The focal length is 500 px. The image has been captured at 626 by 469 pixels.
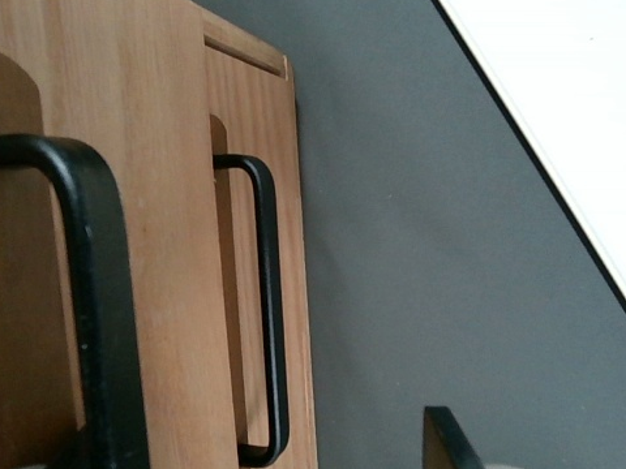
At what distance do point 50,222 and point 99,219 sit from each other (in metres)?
0.05

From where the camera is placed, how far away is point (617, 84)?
305mm

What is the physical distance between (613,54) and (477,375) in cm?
22.2

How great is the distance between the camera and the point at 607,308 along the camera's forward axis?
32.1 centimetres

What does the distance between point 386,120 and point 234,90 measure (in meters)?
0.12

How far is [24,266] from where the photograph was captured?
13.2 centimetres

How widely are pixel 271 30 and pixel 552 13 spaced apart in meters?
0.19

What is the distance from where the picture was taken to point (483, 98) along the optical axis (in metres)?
0.33

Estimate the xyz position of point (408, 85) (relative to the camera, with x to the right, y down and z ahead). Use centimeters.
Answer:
(6.5, -10.2, 34.6)

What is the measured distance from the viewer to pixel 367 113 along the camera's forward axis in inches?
14.10

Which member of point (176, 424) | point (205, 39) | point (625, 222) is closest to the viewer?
point (176, 424)

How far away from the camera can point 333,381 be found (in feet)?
1.28

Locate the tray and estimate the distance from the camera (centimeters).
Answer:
(608,100), 30.8 centimeters

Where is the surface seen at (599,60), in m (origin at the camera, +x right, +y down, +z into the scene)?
(0.172, -0.105, 0.307)

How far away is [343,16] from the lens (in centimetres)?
35.5

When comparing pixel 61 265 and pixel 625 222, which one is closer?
pixel 61 265

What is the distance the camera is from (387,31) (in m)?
0.35

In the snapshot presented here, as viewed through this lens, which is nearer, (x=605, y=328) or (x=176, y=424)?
(x=176, y=424)
